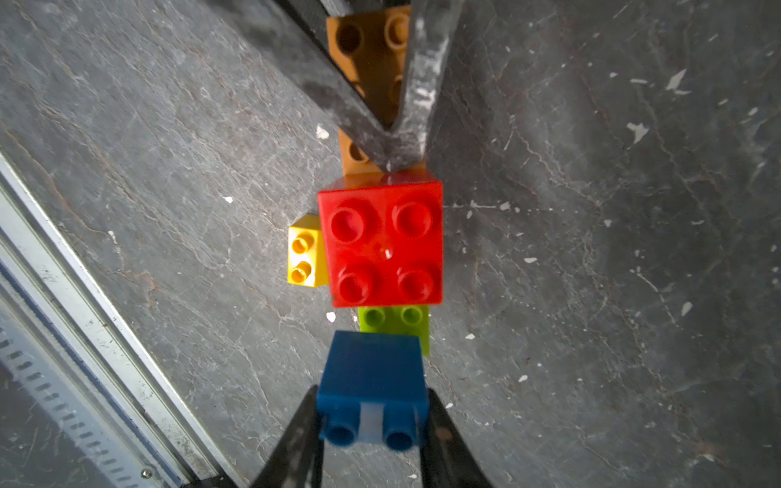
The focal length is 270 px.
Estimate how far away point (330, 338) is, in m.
0.20
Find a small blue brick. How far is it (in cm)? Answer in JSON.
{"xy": [372, 395], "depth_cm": 8.0}
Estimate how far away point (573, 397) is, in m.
0.20
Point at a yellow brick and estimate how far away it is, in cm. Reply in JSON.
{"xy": [307, 271], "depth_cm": 15.3}
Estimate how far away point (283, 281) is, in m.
0.19
